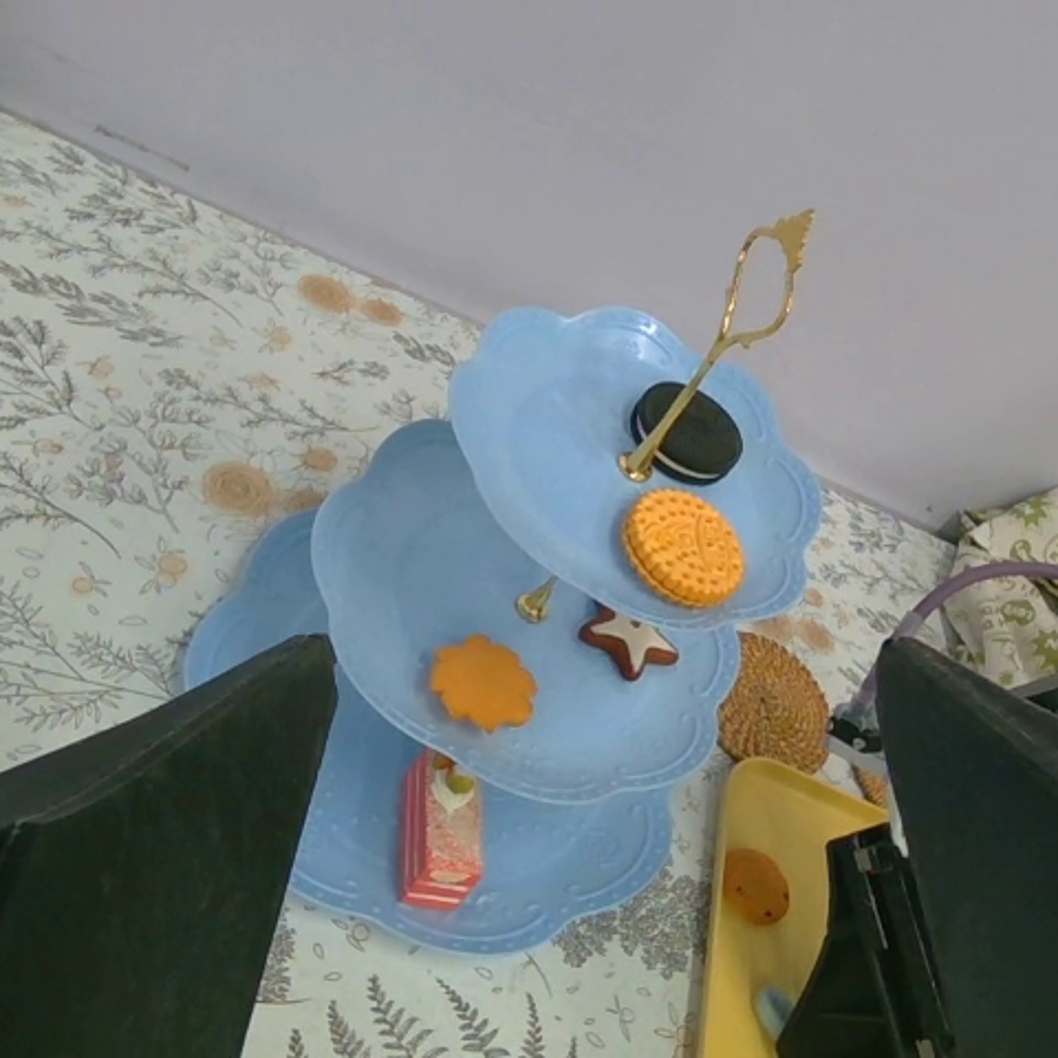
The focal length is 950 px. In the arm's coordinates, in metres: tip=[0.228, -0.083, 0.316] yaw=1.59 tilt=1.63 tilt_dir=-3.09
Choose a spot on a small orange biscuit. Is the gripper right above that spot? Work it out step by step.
Small orange biscuit: pixel (684, 552)
Going straight down, the gripper lands: below the image
Error right in the image ~ 0.078 m
Error up in the image ~ 0.140 m
Image right, in the arm's axes = (cos(yaw), sin(yaw)) = (cos(1.59), sin(1.59)) = (-0.019, 1.000)
Image up, in the arm's axes = (-sin(yaw), cos(yaw)) = (-1.000, -0.019)
Move = error right * image right + error up * image up = 0.078 * (-0.019, 1.000) + 0.140 * (-1.000, -0.019) = (-0.141, 0.075) m
Target = tip + move = (0.228, -0.083) + (-0.141, 0.075) = (0.087, -0.008) m
Distance to move = sqrt((-0.141)**2 + 0.075**2) = 0.160 m
Lined up (within 0.02 m)? 0.160 >= 0.02, so no
